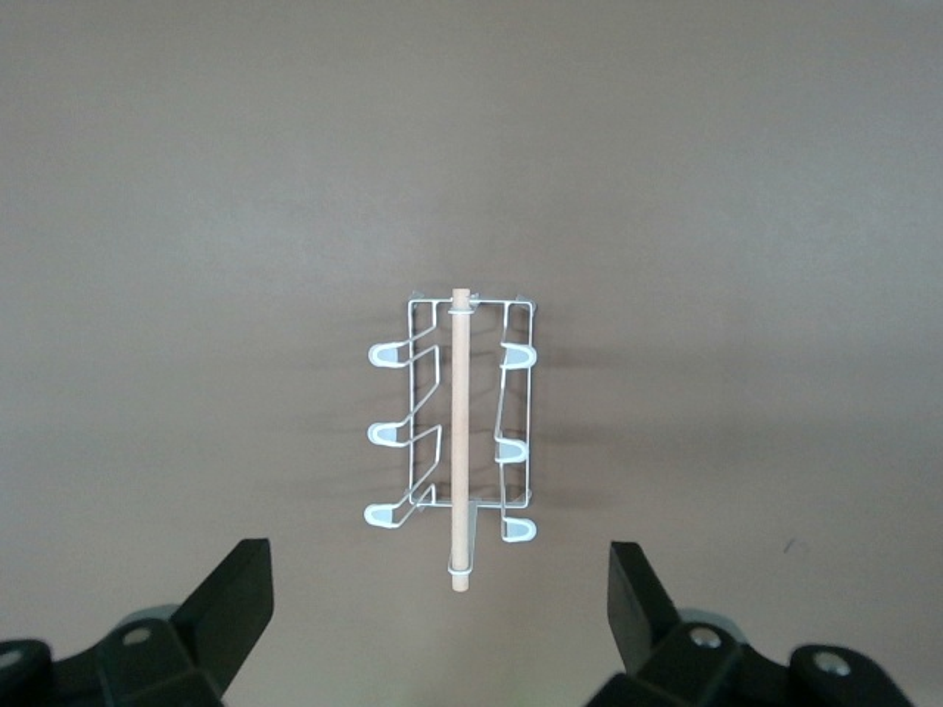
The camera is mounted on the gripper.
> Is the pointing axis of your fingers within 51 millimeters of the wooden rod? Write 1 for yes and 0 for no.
0
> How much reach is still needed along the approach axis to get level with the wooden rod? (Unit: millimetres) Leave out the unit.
285
